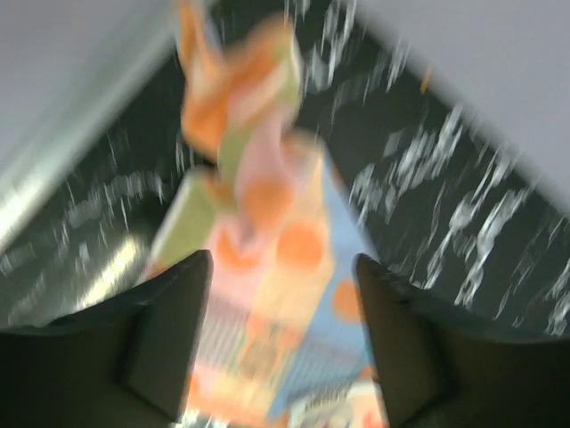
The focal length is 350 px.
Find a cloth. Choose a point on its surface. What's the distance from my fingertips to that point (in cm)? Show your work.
Where the fingertips would meet: at (281, 262), depth ≈ 14.9 cm
Cloth: at (283, 336), depth ≈ 31.8 cm
Ahead = object depth − fingertip depth = 31.8 − 14.9 = 16.9 cm
Right of the fingertips ≈ -0.1 cm
Down from the fingertips ≈ 9.0 cm
Distance = √(ahead² + right² + down²) = √(16.9² + (-0.1)² + 9.0²) = 19.1 cm
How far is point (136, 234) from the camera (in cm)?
29.4
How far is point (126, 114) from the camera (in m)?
0.29
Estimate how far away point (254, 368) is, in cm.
31.1
